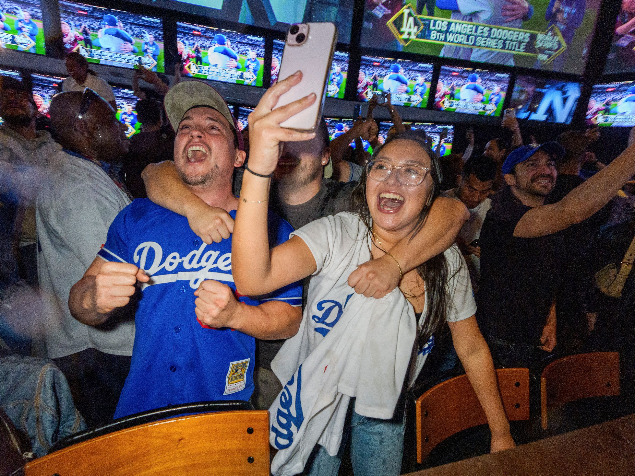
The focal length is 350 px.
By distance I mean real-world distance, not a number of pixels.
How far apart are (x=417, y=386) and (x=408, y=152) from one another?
899 millimetres

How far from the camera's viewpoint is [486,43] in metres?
6.82

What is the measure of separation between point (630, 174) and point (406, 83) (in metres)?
5.70

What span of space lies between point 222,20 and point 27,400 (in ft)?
18.6

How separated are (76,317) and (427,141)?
64.3 inches

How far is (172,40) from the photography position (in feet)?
17.1

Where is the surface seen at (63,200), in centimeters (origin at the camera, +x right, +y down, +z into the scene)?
(-135, -20, 187)

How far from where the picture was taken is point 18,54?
16.2 feet

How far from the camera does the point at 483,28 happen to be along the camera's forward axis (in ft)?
22.0

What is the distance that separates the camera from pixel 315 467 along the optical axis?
1.39 m

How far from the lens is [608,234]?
2.58 metres

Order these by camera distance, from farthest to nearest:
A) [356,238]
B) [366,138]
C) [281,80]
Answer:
[366,138] → [356,238] → [281,80]

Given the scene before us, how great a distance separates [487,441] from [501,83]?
23.4 feet

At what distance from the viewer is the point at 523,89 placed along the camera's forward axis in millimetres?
7207

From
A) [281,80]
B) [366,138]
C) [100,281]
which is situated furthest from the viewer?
[366,138]

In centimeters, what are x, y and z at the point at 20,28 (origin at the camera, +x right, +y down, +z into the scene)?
(-388, -274, 460)

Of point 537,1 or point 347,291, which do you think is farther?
point 537,1

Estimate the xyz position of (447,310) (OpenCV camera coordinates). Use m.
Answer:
(0.53, 0.30, 1.40)

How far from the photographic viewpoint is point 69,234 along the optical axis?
1.87 metres

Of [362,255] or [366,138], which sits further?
[366,138]

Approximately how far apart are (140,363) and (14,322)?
1.41 metres

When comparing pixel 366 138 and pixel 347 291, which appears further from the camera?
pixel 366 138

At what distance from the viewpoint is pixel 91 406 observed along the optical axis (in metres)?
2.13
